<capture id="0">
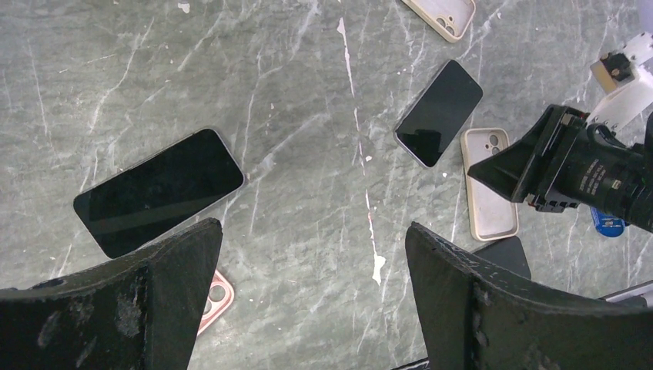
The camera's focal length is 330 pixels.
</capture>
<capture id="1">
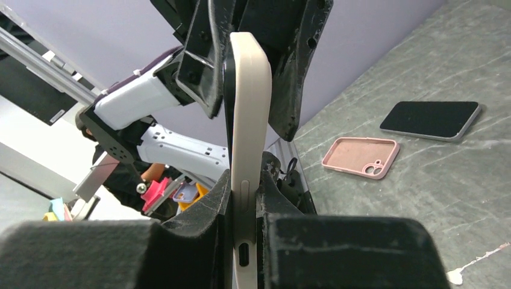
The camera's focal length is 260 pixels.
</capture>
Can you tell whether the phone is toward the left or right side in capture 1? right
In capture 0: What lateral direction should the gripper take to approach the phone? left
